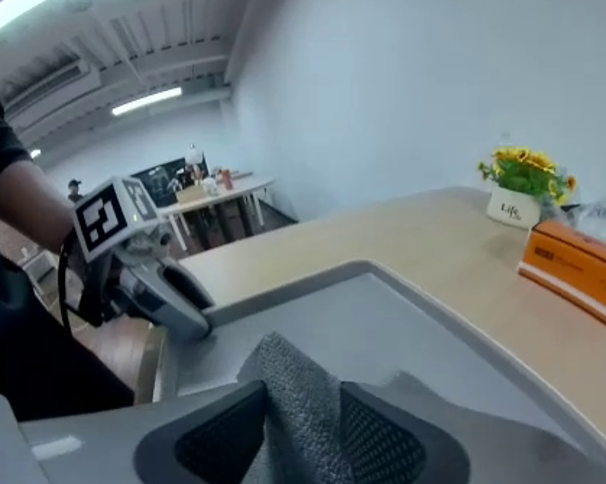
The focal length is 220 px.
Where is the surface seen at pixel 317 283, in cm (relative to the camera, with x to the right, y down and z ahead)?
(1.7, 5.0, 25.7)

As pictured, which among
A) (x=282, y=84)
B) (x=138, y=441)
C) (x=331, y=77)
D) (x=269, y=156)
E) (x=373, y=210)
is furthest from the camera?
(x=269, y=156)

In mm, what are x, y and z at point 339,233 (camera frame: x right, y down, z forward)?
(74, -19, 447)

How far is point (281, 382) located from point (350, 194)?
1502 mm

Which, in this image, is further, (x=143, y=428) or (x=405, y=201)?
(x=405, y=201)

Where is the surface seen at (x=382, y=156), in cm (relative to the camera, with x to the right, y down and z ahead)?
(42.2, -46.7, 112.4)

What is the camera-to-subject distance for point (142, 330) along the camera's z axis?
1.454 metres

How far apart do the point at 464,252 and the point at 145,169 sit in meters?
5.186

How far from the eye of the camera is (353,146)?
1.319 meters

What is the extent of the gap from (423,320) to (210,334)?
220mm

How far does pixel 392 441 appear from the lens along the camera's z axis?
47 millimetres

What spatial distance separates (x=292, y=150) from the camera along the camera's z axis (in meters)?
2.126

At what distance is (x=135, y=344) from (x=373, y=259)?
1.855 m

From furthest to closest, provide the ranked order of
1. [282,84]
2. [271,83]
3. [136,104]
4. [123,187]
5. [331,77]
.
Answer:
[136,104]
[271,83]
[282,84]
[331,77]
[123,187]

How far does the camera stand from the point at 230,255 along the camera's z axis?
17.13 inches

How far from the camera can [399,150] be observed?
1001 millimetres

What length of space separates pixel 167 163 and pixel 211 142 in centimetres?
103.2

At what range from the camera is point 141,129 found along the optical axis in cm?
383.3

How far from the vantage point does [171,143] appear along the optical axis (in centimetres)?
411.5

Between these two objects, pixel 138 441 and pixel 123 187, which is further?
pixel 123 187

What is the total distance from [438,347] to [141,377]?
304 mm

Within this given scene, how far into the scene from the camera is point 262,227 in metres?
3.001
